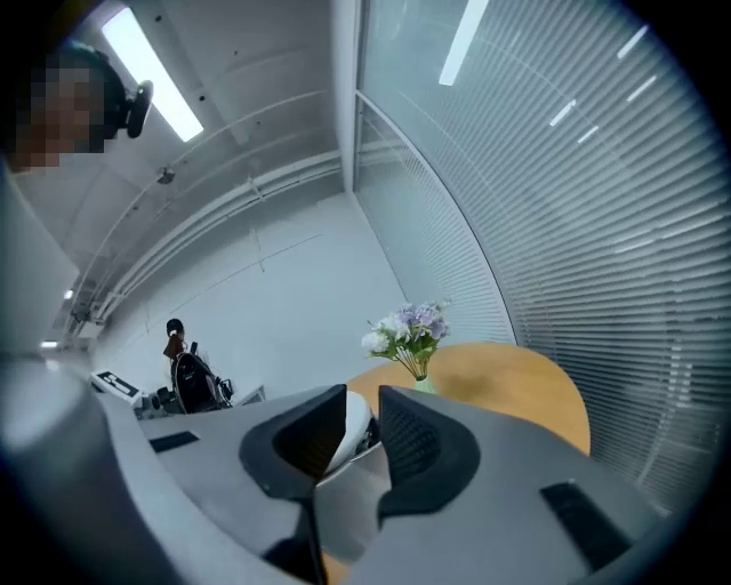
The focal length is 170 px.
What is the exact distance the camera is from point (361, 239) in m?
1.894

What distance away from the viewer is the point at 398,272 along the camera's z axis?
1536 mm

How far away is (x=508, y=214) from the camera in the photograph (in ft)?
1.394

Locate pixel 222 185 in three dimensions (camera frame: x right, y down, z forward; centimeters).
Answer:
(-183.7, -140.1, 160.6)

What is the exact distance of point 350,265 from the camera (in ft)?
6.064

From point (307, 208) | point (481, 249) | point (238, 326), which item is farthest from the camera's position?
point (307, 208)

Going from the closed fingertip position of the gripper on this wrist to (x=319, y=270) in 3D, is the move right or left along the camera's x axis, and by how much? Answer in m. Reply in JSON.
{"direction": "left", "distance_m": 0.503}

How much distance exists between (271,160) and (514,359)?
2.825 metres

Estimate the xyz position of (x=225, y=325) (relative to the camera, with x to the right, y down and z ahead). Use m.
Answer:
(-1.640, 0.351, 1.682)

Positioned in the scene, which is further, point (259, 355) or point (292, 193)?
point (292, 193)

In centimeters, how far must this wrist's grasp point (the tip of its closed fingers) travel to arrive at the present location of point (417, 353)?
27.7

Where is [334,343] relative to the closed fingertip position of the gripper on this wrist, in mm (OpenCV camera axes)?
(-321, 447, 1627)

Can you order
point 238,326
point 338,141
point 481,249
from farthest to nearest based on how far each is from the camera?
point 238,326 > point 338,141 > point 481,249

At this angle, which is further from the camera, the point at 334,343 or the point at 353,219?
the point at 353,219

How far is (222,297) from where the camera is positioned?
1.727 meters

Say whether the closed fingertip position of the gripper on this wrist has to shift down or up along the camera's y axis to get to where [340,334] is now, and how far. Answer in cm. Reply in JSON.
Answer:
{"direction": "down", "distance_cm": 35.2}

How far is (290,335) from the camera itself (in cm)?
172.6

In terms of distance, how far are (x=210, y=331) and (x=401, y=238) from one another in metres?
2.344

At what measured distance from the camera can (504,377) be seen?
368 mm

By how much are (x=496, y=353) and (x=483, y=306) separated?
0.243 m

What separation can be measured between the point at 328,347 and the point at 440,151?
1.773 metres

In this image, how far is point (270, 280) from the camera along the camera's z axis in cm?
180.5

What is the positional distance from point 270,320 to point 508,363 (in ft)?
6.495

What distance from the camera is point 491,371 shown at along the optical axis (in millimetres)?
421

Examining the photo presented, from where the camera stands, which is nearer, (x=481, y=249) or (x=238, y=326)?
(x=481, y=249)

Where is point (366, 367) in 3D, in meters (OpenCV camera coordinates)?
(0.003, 0.745, 1.699)

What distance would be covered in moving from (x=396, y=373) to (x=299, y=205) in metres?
2.204
